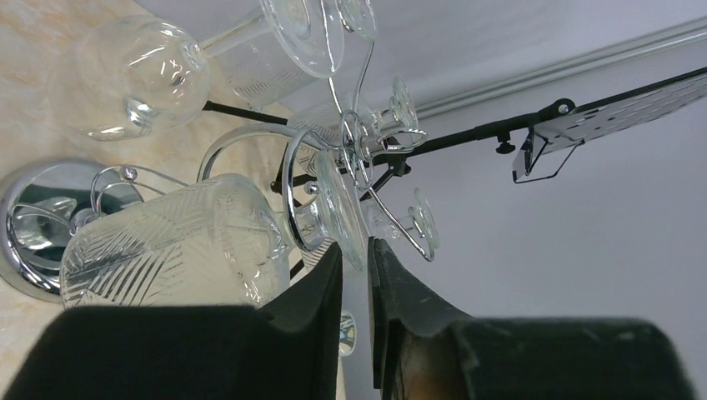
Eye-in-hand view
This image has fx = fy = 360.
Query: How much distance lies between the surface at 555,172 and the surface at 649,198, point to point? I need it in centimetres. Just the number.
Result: 17.3
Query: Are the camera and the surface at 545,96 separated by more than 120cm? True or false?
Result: false
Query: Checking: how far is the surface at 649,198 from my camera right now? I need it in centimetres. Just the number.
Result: 69.3
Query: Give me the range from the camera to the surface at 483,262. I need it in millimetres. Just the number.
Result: 800
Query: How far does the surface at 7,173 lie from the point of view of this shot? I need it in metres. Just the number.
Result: 0.327
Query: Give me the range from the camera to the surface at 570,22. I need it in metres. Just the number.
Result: 0.667
